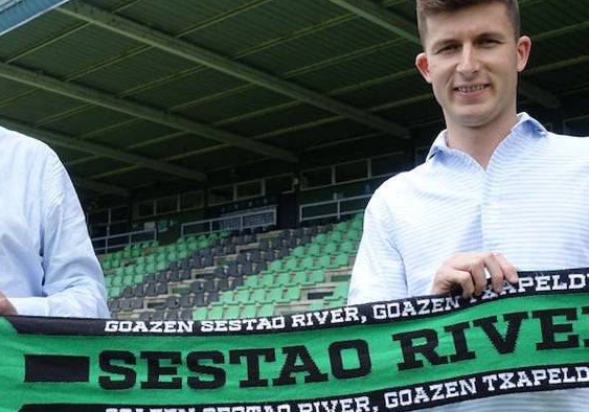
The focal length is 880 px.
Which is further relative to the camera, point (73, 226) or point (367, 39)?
point (367, 39)

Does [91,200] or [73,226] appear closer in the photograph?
[73,226]

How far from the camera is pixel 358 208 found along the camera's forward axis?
24.6 metres

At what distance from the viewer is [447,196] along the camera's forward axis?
2.14 meters

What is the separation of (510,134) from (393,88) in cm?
1833

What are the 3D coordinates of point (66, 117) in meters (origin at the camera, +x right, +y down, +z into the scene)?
(-5.88, -2.27, 22.72)

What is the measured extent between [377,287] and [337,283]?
1650 cm

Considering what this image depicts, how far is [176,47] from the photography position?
17.5 m

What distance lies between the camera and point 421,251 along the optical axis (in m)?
2.19

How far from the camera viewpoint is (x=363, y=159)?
24.6m

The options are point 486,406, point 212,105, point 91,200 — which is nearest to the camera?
point 486,406

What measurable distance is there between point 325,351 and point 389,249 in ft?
1.14

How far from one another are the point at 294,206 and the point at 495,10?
24206 mm

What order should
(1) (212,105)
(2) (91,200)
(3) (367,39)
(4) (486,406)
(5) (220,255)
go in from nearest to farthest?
1. (4) (486,406)
2. (3) (367,39)
3. (1) (212,105)
4. (5) (220,255)
5. (2) (91,200)

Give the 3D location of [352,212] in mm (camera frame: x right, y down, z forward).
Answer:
(1588, 198, 24515)

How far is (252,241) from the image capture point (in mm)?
25727

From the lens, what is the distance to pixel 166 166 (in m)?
27.7

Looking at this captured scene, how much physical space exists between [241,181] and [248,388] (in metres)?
25.7

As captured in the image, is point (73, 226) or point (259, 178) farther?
point (259, 178)

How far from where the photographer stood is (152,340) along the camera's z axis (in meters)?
2.36

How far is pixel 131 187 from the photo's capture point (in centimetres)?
3165

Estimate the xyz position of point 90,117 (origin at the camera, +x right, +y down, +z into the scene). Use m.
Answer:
(-5.26, -2.27, 22.73)

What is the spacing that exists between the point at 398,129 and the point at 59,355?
2116 cm
